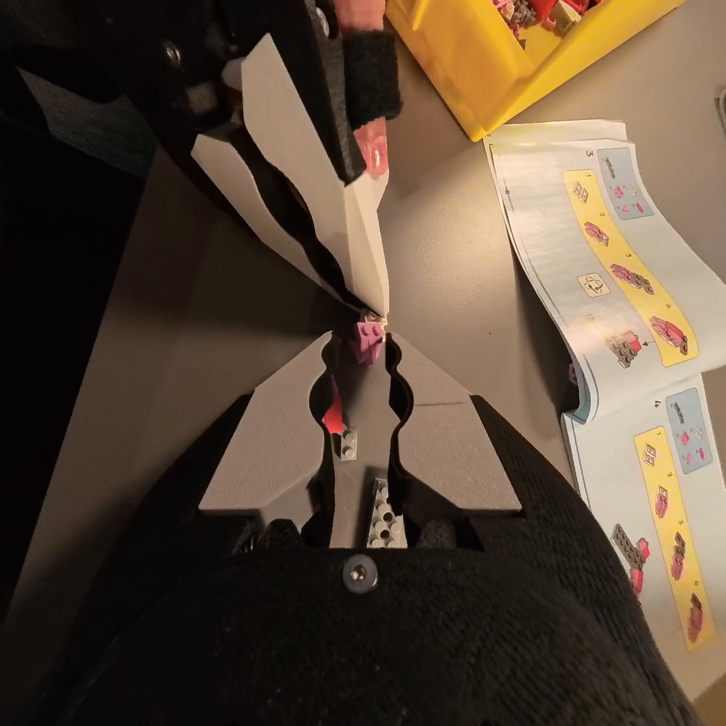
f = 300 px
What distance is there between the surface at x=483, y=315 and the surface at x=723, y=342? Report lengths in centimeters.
14.9 centimeters

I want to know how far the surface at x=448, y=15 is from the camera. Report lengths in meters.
0.137 meters

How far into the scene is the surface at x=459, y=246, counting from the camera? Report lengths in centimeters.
17.9 centimeters

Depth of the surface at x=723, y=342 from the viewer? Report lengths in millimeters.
185 millimeters

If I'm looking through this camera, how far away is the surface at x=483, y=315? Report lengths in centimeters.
17.9 centimeters

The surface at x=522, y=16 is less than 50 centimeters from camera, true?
Yes

